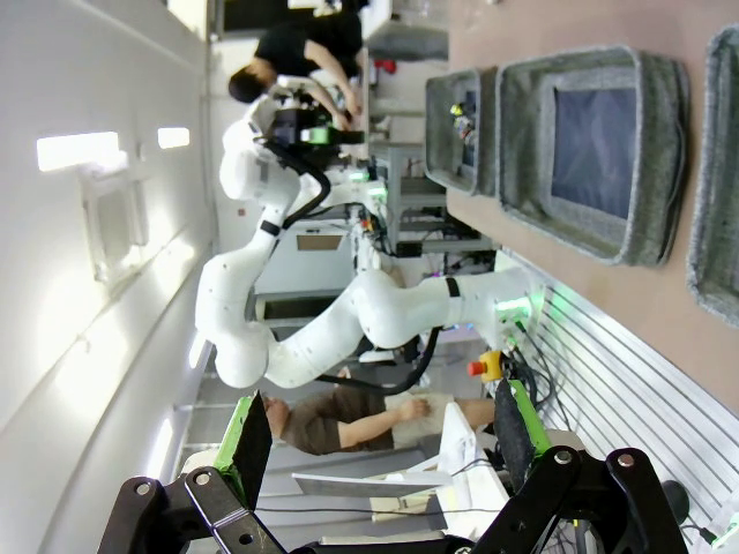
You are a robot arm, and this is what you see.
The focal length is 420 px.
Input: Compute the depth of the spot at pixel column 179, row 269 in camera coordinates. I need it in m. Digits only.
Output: 4.026
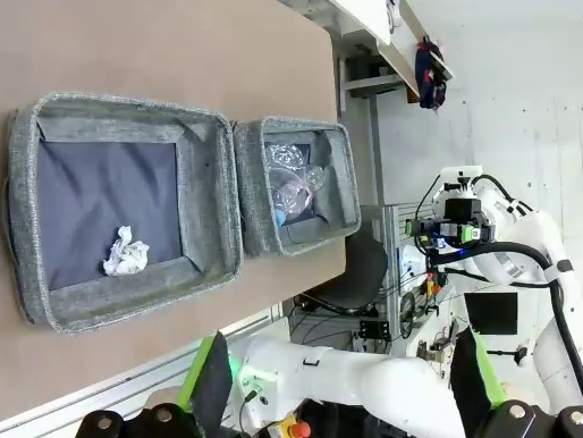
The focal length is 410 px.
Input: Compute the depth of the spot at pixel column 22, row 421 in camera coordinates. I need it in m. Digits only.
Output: 0.432
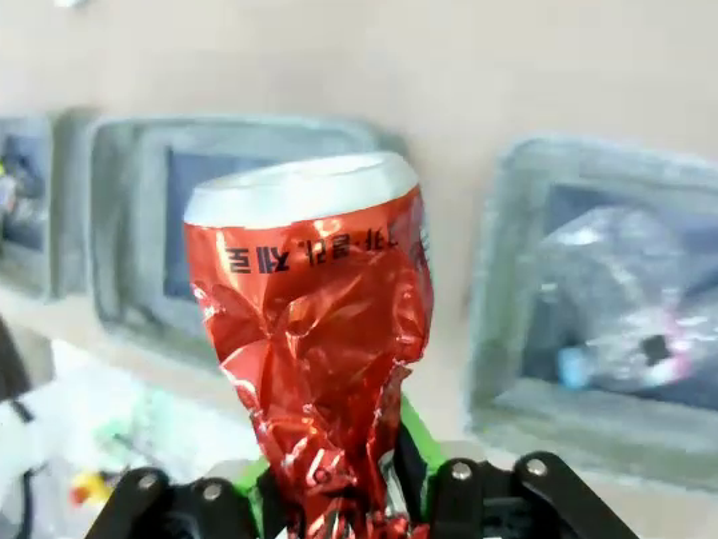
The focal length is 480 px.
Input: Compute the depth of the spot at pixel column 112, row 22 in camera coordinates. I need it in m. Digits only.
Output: 0.470
